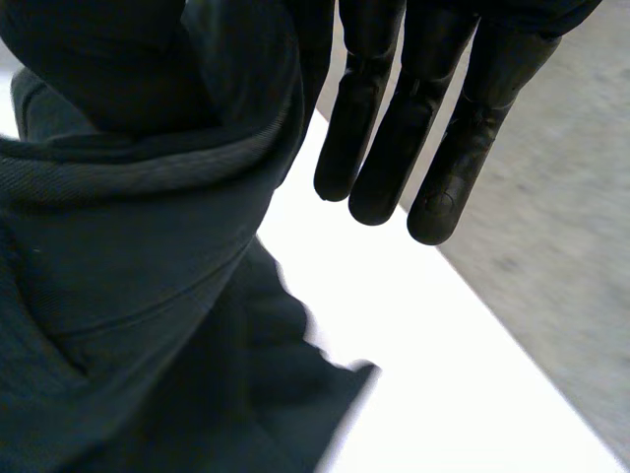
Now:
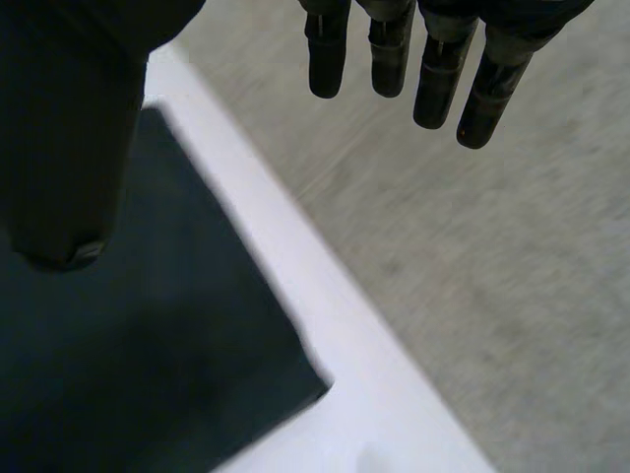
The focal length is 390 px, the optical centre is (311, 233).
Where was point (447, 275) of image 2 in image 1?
[573, 269]
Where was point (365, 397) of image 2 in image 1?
[490, 400]
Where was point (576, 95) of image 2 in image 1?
out of view
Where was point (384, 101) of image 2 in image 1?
hidden
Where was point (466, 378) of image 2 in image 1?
[603, 383]
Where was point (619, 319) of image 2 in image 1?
out of view
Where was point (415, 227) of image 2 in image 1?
[532, 218]
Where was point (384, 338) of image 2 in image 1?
[502, 337]
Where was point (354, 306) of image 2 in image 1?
[468, 305]
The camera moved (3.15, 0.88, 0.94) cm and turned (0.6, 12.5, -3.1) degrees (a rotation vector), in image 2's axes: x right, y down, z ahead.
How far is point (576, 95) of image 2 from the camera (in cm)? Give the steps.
In image 1: out of view, so can't triangulate
Estimated depth ≈ 52.6 cm
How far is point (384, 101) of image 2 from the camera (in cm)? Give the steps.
In image 1: hidden, so can't triangulate
Estimated depth ≈ 64.2 cm
